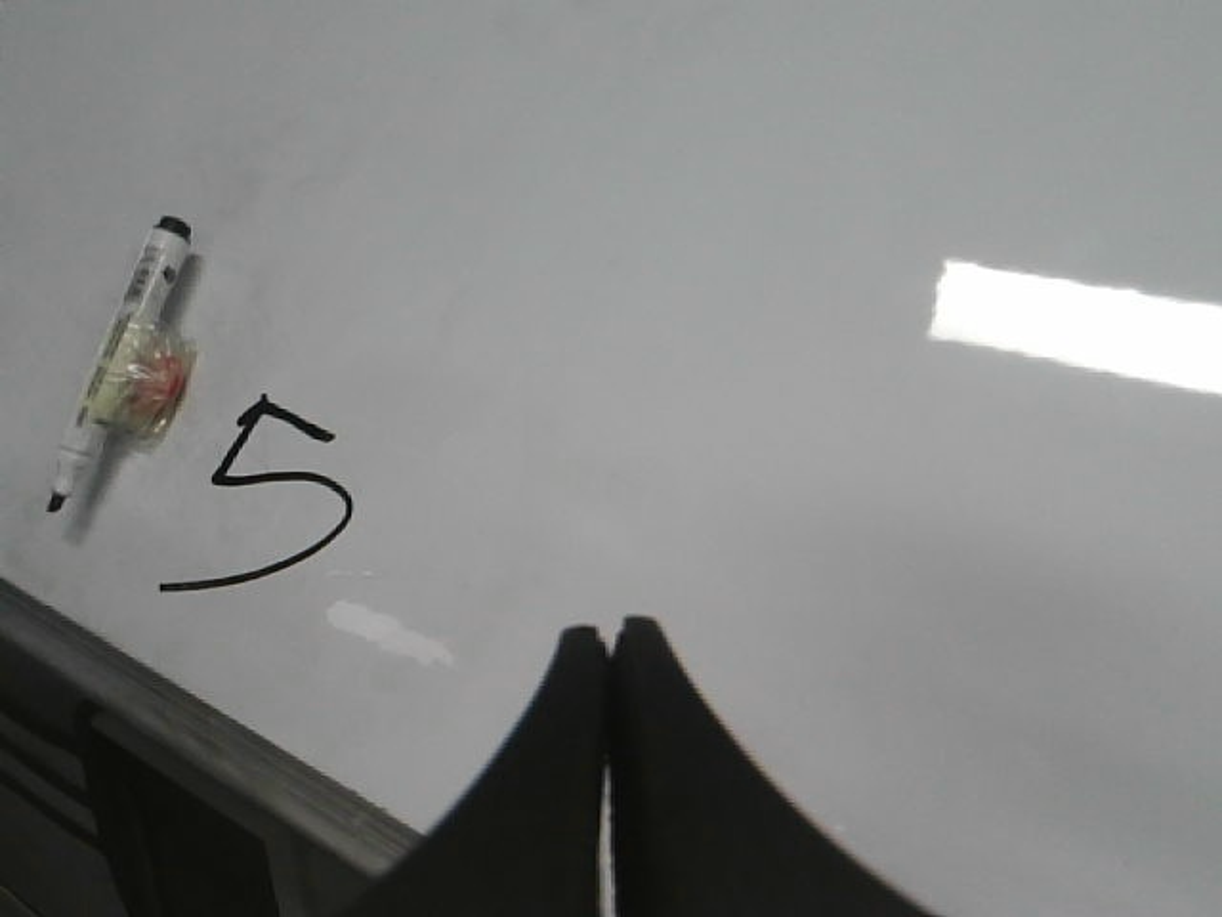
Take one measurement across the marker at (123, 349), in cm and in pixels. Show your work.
Physical size: about 13.4 cm
Edge pixels: (55, 511), (179, 219)
Apparent size = sqrt((179 - 55)^2 + (511 - 219)^2) = 317 px
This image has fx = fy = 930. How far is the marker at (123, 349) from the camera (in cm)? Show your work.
Depth = focal length * physical size / apparent size = 930 * 13.4 / 317 = 39.3 cm
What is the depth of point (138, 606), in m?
0.379
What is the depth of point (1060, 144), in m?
0.298
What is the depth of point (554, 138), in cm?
37.1
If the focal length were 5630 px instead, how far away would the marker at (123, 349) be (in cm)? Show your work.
Depth = focal length * physical size / apparent size = 5630 * 13.4 / 317 = 238.0 cm
